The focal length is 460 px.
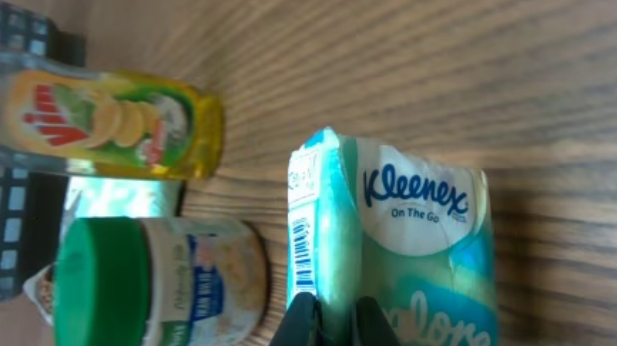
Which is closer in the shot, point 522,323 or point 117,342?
point 522,323

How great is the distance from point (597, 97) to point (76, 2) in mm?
752

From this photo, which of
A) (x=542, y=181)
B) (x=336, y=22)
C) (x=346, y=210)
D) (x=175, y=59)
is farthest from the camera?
(x=175, y=59)

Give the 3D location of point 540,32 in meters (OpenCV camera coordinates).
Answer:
(0.075, -0.046, 0.140)

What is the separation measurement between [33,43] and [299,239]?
613mm

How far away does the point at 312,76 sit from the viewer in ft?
0.76

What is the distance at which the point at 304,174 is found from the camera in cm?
10.4

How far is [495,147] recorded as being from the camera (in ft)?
0.49

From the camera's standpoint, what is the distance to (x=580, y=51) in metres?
0.13

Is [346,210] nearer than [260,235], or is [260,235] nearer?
[346,210]

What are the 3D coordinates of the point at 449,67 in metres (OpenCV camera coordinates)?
(0.053, -0.039, 0.167)

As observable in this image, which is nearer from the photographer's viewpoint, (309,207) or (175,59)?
(309,207)

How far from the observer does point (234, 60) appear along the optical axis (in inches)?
11.73

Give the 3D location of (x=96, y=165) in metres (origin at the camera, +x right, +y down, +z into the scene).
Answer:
(-0.115, -0.004, 0.264)

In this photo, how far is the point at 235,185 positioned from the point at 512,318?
7.06 inches

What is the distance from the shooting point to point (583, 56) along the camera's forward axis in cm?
12.9

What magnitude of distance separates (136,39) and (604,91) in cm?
43.0

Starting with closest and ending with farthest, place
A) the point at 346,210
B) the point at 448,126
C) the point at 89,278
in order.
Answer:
the point at 346,210 < the point at 448,126 < the point at 89,278

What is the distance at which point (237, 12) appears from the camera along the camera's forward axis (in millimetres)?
302

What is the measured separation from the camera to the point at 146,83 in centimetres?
27.9

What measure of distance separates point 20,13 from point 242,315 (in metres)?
0.54

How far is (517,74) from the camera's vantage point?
0.15 metres
